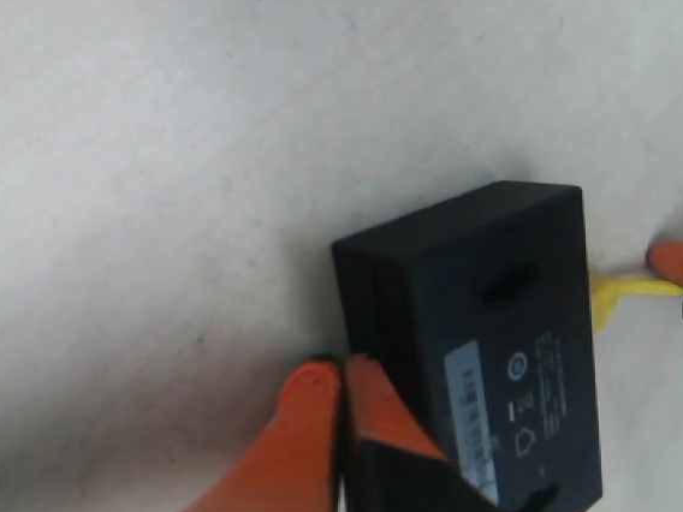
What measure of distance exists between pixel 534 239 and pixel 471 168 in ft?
0.102

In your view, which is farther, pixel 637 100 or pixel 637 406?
pixel 637 406

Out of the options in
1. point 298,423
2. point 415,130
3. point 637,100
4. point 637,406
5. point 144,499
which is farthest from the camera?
point 637,406

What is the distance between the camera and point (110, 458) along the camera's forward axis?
10.4 cm

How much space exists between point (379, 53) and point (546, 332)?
7.1 centimetres

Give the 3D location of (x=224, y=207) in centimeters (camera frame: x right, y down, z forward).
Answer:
(-2.2, -0.9, 11.0)

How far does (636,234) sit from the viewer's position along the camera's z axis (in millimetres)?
201

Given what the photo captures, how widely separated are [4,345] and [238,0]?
2.75 inches

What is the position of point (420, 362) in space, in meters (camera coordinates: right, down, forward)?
(0.015, 0.020, 0.111)

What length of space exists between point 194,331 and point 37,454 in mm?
31

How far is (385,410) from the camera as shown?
0.094 meters

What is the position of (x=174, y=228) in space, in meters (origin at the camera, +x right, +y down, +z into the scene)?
(-0.030, -0.005, 0.105)

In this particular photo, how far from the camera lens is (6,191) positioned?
8.9cm

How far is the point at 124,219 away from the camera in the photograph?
100mm

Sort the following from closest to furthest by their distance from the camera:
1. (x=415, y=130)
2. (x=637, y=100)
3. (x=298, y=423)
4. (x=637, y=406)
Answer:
(x=298, y=423), (x=415, y=130), (x=637, y=100), (x=637, y=406)

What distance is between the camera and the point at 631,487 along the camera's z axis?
221 mm

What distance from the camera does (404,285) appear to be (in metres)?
0.107

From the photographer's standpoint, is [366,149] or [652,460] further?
[652,460]

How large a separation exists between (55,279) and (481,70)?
0.351ft

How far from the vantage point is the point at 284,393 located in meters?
0.122

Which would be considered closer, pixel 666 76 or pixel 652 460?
pixel 666 76

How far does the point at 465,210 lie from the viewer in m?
0.129

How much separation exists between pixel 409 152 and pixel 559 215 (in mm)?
36
